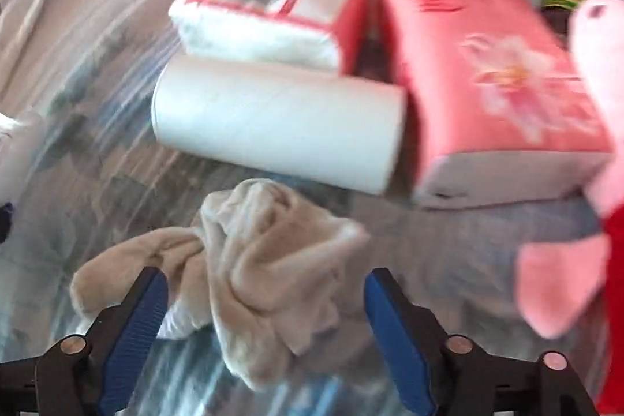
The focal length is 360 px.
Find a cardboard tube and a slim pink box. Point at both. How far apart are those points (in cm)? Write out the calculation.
Cardboard tube: at (332, 130), depth: about 12.6 cm
Slim pink box: at (505, 119), depth: about 10.0 cm
Gap across the image: about 5.8 cm
Depth gap = 12.6 - 10.0 = 2.6 cm
Total distance = sqrt(gap across the image^2 + depth gap^2) = sqrt(5.8^2 + 2.6^2) = 6.4 cm
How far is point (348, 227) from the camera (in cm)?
12.2
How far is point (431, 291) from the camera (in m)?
0.127
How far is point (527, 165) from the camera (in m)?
0.103
